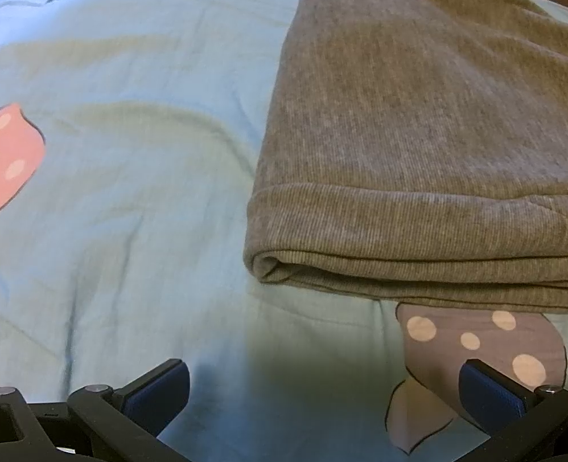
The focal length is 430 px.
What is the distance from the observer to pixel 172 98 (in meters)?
0.259

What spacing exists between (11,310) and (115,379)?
2.76 inches

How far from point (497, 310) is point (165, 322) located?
0.556 feet

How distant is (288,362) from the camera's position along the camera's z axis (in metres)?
0.189

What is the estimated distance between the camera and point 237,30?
302mm

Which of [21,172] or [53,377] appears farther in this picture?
[21,172]

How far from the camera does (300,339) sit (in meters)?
0.196

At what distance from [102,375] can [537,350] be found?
217 mm

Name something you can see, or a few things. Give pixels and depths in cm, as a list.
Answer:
- grey pants (462, 139): 18.7 cm
- light blue bed sheet (120, 123): 24.8 cm

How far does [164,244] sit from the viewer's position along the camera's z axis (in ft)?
0.693

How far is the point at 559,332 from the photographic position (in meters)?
0.192

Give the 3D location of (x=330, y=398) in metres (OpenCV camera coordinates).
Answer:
(0.020, 0.075, 0.180)

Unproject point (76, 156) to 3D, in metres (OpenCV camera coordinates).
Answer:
(-0.127, -0.047, 0.235)

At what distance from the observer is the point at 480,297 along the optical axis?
197mm

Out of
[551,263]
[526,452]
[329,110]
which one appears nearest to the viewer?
[526,452]

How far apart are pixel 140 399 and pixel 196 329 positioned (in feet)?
0.286

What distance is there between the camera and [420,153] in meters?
0.185
